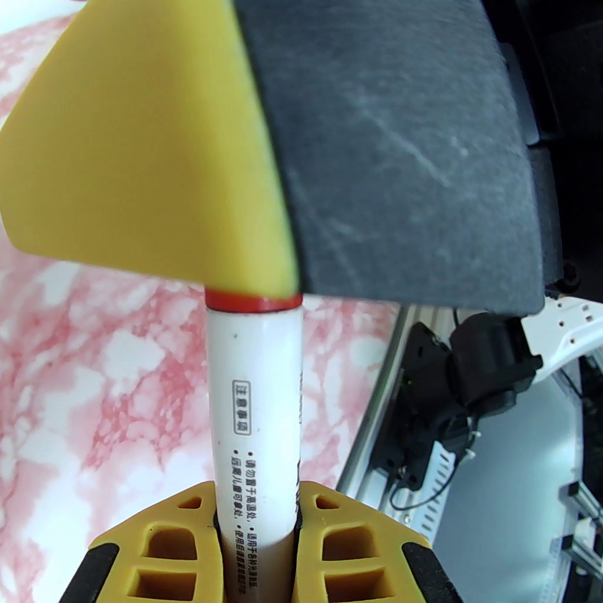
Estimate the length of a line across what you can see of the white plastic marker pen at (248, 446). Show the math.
Real size ≈ 1.4 cm
Opposite edges: (212, 446), (300, 446)
Size in the image = 300 - 212 = 88 px
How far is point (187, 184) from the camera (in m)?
0.029
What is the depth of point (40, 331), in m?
0.260
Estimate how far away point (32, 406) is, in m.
0.233
